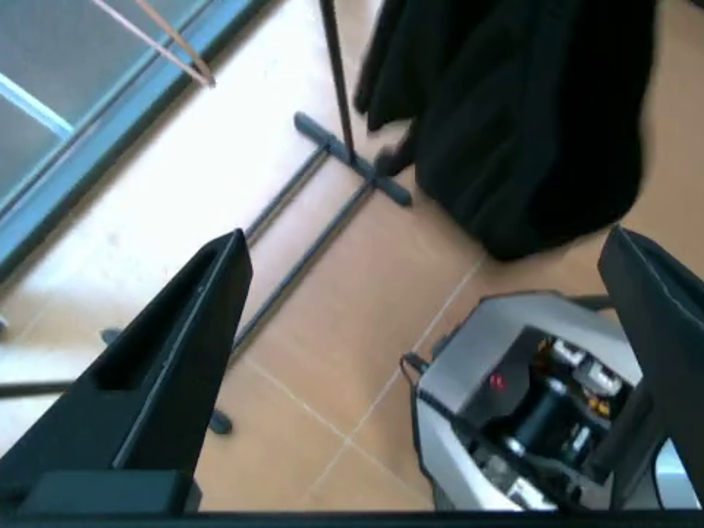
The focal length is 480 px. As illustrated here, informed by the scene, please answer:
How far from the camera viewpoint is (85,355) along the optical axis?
1.174 m

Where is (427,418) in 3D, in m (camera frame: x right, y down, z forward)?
(0.143, 0.288, 0.889)

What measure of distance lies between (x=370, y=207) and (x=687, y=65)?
100.8 cm

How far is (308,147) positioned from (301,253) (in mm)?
278

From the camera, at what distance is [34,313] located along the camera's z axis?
1.181 m

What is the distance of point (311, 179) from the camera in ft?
4.139

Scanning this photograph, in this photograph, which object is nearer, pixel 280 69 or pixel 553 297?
pixel 553 297

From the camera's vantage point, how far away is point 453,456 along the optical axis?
86.0cm

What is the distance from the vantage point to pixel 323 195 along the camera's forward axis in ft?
4.125

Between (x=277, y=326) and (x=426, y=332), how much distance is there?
36.6 centimetres

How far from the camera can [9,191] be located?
3.816 feet

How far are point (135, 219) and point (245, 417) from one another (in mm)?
547

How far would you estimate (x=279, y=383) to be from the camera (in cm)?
118.0

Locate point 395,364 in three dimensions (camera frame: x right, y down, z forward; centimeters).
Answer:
(10.8, 24.4, 117.1)

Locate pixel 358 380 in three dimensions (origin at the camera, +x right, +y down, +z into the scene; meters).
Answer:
(0.019, 0.281, 1.166)

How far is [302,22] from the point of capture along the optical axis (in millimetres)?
1315

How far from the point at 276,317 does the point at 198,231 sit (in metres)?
0.286

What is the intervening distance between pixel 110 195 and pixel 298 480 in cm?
81.8

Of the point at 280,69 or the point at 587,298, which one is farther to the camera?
the point at 280,69

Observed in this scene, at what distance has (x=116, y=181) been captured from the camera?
1.238 meters
